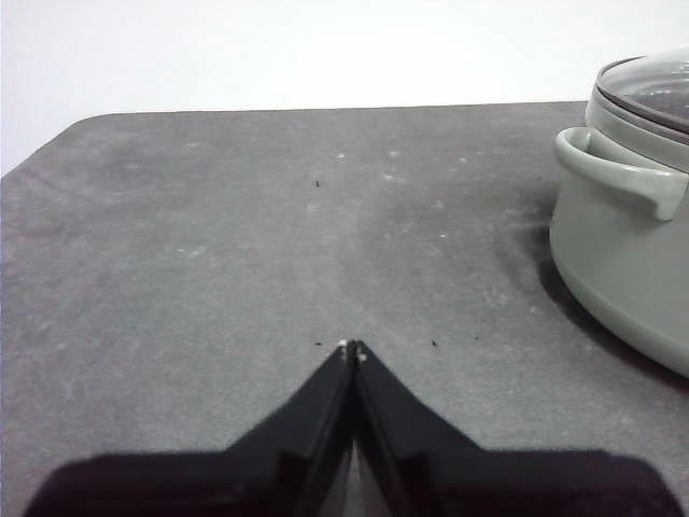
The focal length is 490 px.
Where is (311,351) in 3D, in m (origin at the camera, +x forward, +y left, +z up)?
(0.304, 0.025, -0.058)

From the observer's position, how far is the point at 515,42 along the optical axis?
0.712 meters

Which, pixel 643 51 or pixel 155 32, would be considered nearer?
pixel 155 32

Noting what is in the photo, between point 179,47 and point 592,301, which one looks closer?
point 592,301

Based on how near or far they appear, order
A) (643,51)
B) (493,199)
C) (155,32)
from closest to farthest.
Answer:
(493,199)
(155,32)
(643,51)

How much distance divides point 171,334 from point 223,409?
0.077 metres

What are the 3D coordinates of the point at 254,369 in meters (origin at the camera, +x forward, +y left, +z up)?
(0.292, 0.058, -0.066)

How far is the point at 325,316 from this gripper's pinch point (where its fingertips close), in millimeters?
202

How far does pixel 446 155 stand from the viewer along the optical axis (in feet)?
1.877

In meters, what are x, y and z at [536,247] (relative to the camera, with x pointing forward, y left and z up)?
(0.402, -0.151, 0.010)

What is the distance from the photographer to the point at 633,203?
0.826 ft

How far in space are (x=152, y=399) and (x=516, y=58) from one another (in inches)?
26.87

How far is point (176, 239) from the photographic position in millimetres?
422

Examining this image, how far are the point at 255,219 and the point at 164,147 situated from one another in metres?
0.244

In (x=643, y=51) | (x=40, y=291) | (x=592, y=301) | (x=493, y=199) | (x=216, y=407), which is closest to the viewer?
(x=216, y=407)

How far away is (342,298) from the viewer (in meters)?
0.349

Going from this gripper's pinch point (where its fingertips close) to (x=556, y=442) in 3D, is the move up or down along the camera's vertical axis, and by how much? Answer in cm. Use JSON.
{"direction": "down", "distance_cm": 6.6}

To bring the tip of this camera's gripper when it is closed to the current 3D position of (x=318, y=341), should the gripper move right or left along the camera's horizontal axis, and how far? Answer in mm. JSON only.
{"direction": "left", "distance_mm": 22}

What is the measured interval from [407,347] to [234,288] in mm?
138

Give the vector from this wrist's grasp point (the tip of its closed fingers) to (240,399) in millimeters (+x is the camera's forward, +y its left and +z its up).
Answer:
(141, 62, -51)

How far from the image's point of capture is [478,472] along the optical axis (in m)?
0.054

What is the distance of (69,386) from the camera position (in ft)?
0.931

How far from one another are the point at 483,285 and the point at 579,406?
0.114 m

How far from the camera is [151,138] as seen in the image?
0.640 m

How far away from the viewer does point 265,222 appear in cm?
44.6

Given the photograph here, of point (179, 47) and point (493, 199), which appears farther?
point (179, 47)

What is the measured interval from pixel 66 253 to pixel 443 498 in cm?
43.2
